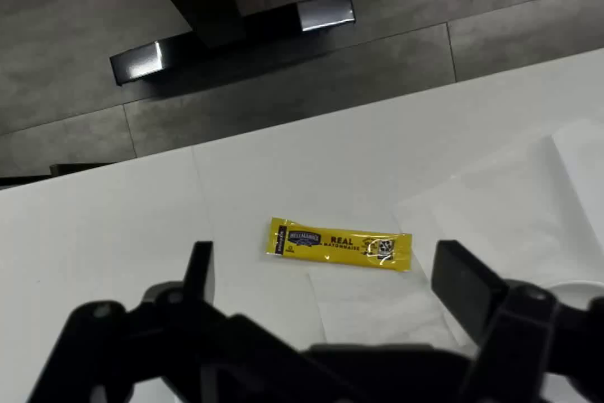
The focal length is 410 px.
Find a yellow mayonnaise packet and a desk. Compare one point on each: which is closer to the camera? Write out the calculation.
Yellow mayonnaise packet: at (340, 245), depth: about 31.3 cm
Desk: at (55, 280), depth: about 34.7 cm
Compare the depths: 31.3 < 34.7
Closer: yellow mayonnaise packet
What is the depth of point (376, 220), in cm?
31.5
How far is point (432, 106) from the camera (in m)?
0.303
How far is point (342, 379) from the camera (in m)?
0.078
